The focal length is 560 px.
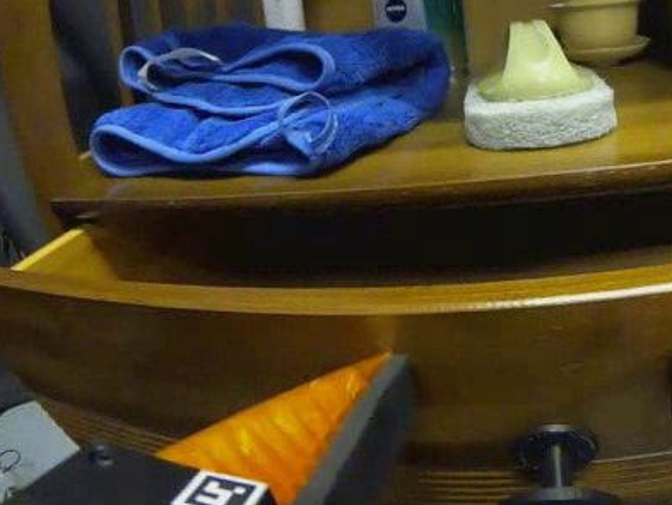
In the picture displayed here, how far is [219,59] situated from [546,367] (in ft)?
0.907

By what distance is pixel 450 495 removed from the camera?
6.81 inches

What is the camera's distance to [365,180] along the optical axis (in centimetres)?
23.9

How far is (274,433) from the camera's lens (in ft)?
0.384

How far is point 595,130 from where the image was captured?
22.1 cm

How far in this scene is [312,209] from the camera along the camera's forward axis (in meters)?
0.243

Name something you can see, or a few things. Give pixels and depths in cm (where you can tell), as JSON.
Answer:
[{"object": "drawer", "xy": [565, 320], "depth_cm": 13.3}, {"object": "lidded cup", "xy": [597, 17], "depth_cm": 36.4}, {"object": "folded blue towel", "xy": [272, 98]}, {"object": "dark knob", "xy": [554, 483]}]

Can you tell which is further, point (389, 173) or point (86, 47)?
point (86, 47)

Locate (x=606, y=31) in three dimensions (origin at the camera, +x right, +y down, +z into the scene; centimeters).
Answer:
(20.6, -19.8, 36.9)

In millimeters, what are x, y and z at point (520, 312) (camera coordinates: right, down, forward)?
(45, 18, 135)

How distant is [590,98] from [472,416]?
163 mm

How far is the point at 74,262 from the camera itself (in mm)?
289

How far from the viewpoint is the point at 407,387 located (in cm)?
14.7

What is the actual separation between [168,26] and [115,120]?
0.140 meters

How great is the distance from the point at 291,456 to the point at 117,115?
0.261 metres

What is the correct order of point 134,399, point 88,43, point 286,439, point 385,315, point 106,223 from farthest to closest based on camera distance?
point 88,43, point 106,223, point 134,399, point 385,315, point 286,439

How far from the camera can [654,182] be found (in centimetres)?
18.8

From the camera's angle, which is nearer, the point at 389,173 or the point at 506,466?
the point at 506,466
